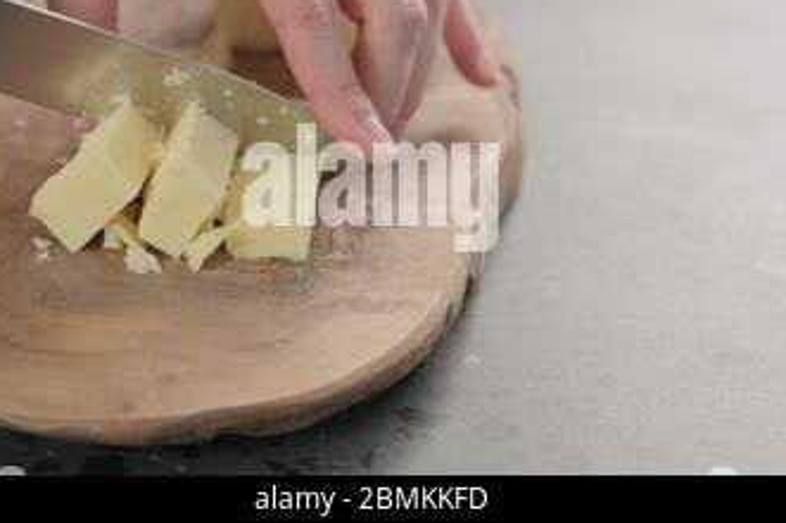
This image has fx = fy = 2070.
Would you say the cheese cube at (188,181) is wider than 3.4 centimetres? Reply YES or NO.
NO
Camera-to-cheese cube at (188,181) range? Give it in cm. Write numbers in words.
Fifty-eight centimetres
